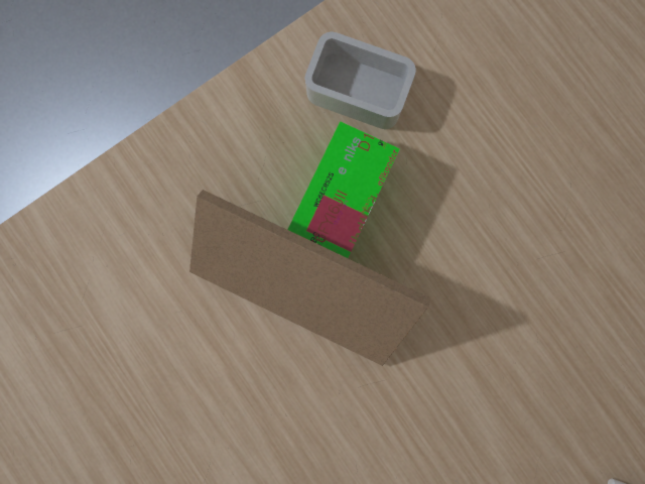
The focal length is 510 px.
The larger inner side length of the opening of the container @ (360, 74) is 2.5 inches.
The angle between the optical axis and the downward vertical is 5°.
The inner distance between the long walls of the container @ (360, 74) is 1.4 inches.
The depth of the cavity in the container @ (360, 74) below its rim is 1.0 inches.
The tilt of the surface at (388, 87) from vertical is 90°.
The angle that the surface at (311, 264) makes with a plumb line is 38°.
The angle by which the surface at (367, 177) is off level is 0°.
